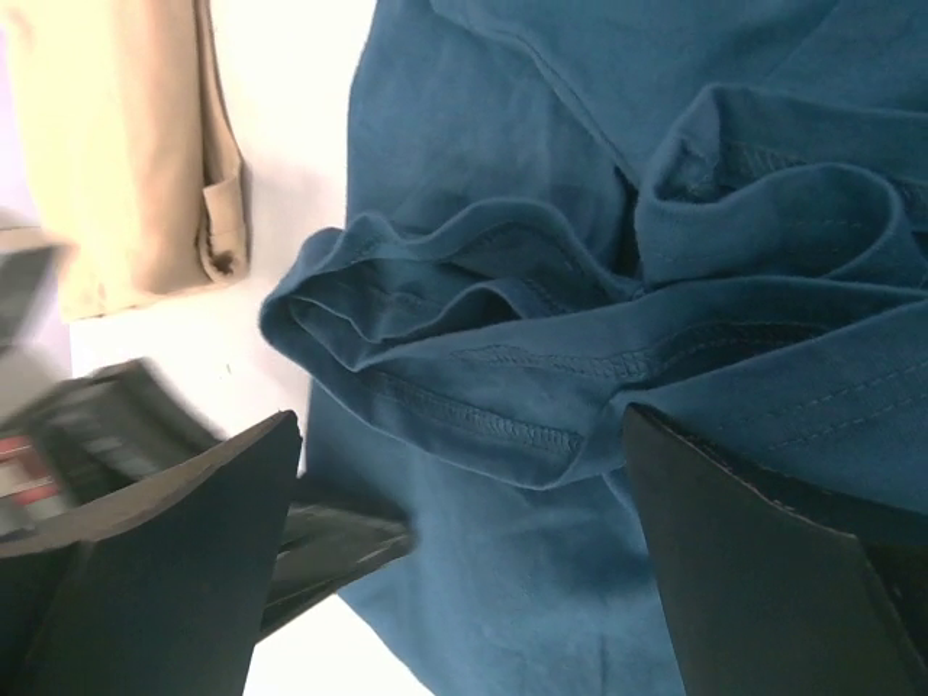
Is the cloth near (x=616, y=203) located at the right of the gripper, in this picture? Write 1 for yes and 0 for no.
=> 1
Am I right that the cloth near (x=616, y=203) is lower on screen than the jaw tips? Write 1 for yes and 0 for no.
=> 0
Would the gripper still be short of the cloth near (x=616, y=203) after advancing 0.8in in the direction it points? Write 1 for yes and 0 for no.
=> 1
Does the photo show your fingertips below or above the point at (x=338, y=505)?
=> above
